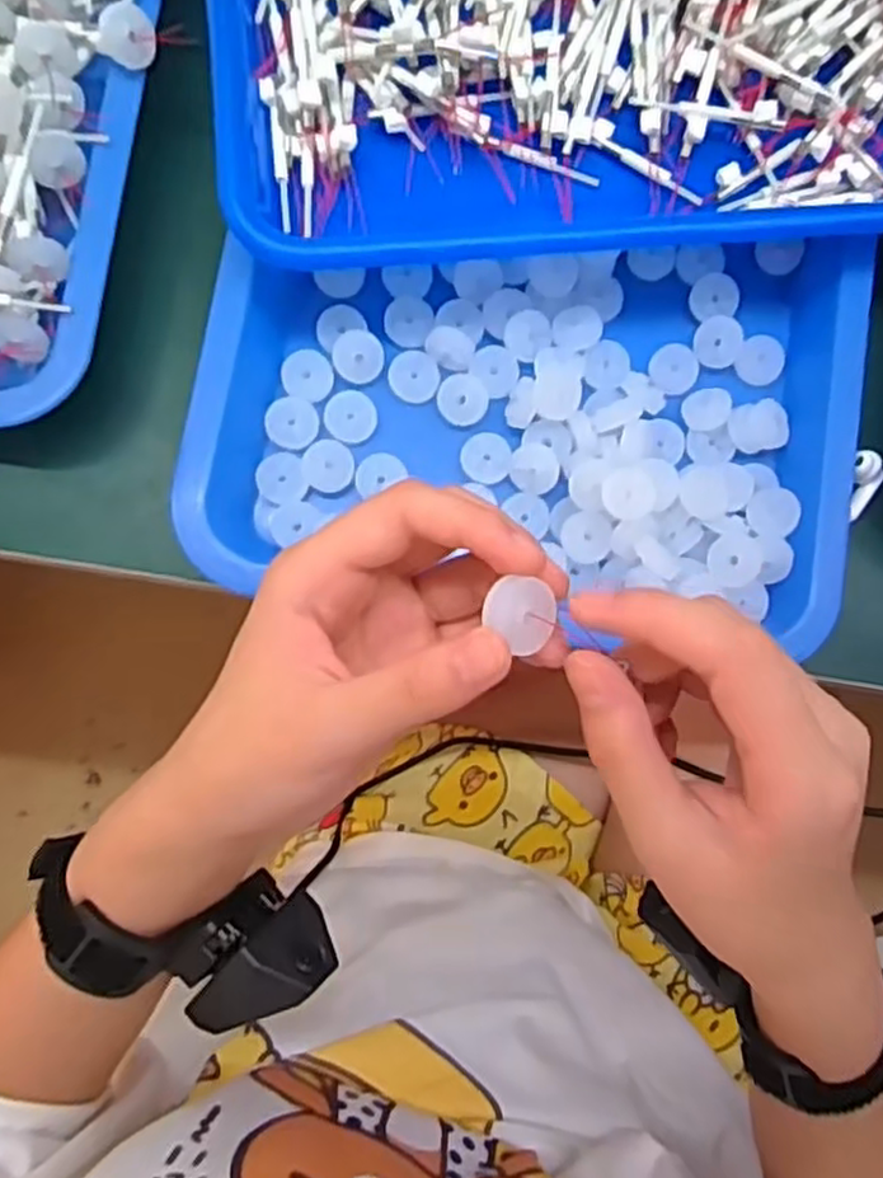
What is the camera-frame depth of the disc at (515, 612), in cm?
21.7
